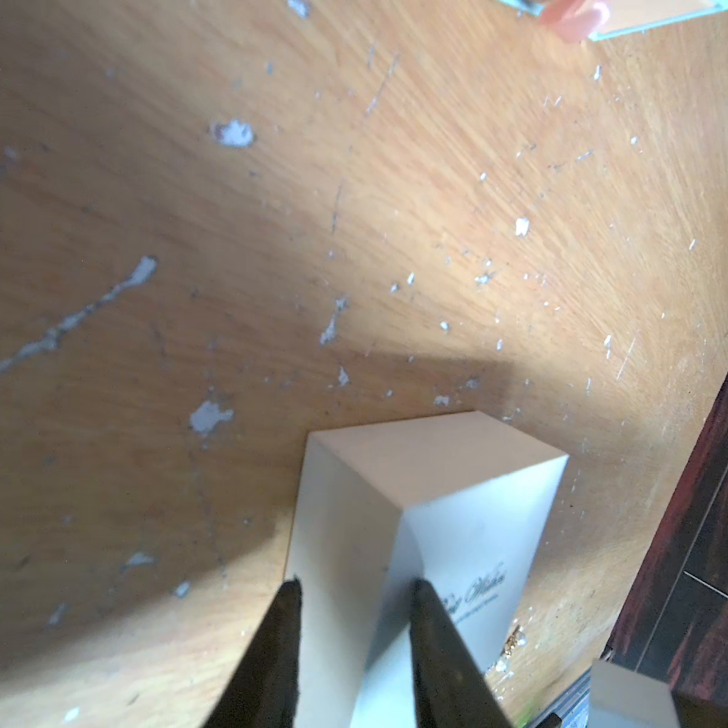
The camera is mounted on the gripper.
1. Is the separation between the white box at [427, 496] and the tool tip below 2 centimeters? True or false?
False
